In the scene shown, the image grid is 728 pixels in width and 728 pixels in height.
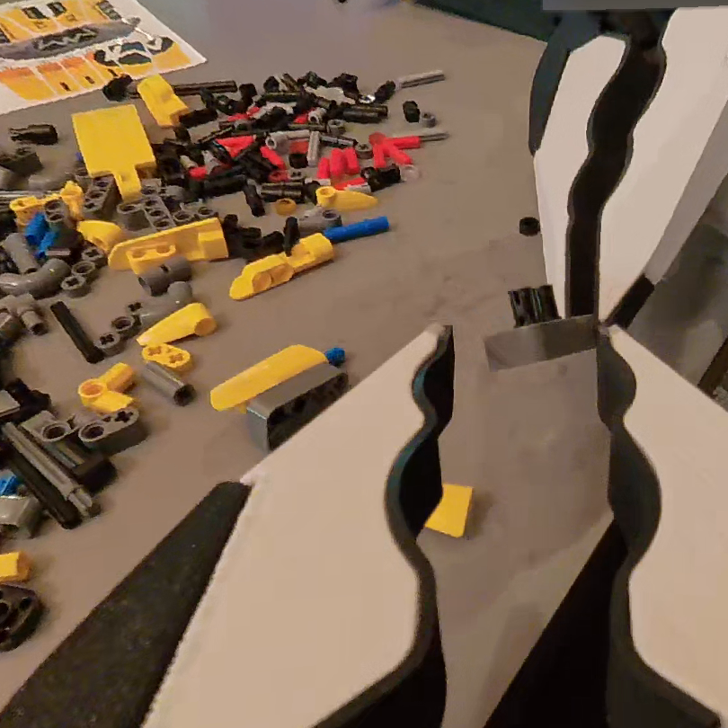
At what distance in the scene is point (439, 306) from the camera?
250mm

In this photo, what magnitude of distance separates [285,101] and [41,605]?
247 mm

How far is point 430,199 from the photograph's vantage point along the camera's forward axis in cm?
29.7

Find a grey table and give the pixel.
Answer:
[473,264]

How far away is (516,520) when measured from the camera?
0.185 metres

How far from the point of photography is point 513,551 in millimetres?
179

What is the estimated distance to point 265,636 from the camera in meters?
0.076

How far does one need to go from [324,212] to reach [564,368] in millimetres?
114

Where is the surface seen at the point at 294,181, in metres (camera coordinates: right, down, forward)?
(-0.023, -0.072, 0.305)

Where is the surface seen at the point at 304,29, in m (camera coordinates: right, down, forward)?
(-0.026, -0.182, 0.426)

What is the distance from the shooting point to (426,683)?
7.1 centimetres

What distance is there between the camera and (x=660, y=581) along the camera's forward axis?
0.240 ft

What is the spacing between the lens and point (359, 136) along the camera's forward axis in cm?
34.0
